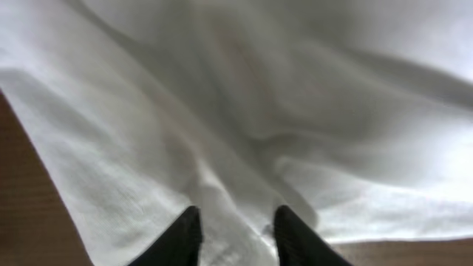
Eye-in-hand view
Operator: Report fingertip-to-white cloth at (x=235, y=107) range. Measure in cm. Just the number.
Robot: 4.5
